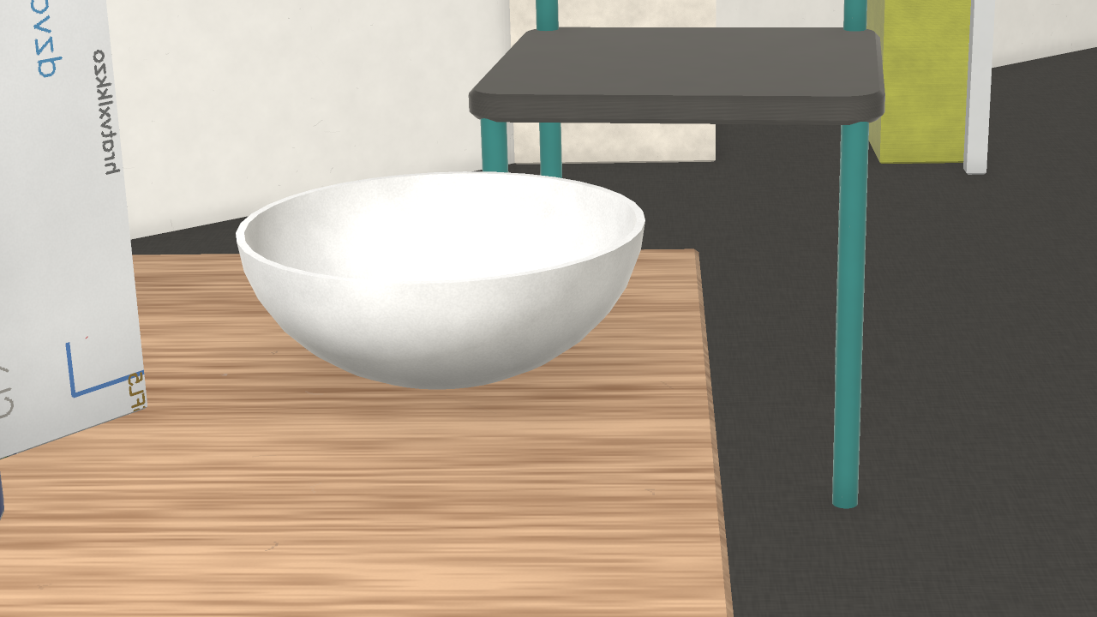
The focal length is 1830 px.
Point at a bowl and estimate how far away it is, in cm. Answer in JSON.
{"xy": [442, 246], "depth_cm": 73.0}
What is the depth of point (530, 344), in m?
0.62
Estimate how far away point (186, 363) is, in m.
0.68
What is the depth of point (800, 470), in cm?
211.7
